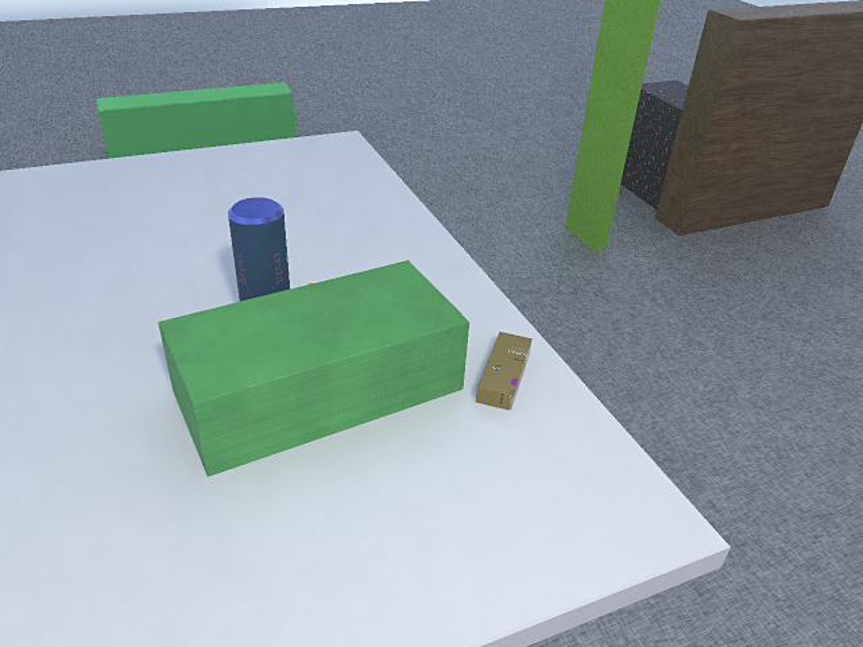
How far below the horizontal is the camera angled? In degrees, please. Around 36°
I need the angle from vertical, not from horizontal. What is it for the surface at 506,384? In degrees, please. Around 90°
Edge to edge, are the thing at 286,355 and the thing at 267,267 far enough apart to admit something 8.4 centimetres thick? No
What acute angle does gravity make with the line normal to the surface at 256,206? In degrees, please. Around 0°
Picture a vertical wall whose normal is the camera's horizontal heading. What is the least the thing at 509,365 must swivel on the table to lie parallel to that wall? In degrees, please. Around 73°
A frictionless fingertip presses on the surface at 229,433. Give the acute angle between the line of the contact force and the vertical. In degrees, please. Around 90°
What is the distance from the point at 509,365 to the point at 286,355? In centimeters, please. Around 22.1 centimetres
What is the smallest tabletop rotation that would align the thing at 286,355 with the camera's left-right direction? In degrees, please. Around 29°
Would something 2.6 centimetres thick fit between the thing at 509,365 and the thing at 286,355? No
